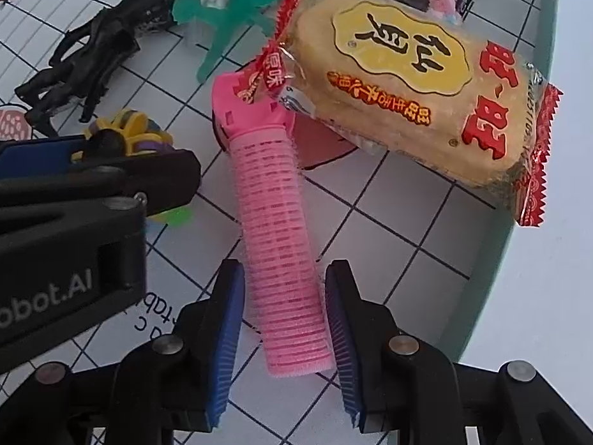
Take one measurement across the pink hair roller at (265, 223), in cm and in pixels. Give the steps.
Actual size ≈ 2.1 cm
Endpoints: (241, 229), (305, 216)
Apparent size = sqrt((305 - 241)^2 + (229 - 216)^2) = 65 px
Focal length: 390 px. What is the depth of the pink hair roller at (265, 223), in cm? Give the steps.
Distance = focal length * actual size / apparent size = 390 * 2.1 / 65 = 12.6 cm
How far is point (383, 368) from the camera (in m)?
0.074
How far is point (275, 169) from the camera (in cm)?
12.8
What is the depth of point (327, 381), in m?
0.124
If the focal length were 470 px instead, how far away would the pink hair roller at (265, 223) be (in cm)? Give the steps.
Distance = focal length * actual size / apparent size = 470 * 2.1 / 65 = 15.2 cm
